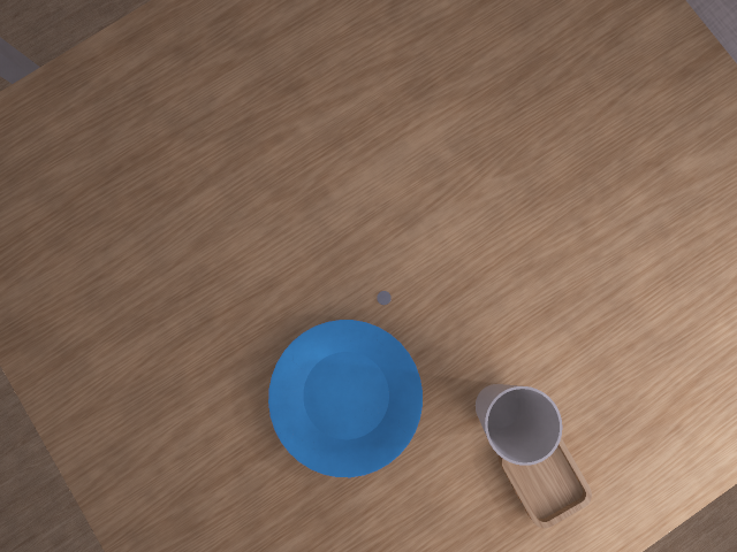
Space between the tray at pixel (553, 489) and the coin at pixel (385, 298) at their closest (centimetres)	25.0 cm
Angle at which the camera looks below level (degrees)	84°
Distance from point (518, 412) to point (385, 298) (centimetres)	23.9 cm
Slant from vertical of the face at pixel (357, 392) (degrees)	90°
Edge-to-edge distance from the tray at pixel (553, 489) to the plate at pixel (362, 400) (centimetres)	11.9 cm
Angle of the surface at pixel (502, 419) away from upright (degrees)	90°
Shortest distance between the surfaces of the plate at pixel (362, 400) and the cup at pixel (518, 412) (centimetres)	7.2 cm
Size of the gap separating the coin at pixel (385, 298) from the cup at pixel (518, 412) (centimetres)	17.3 cm
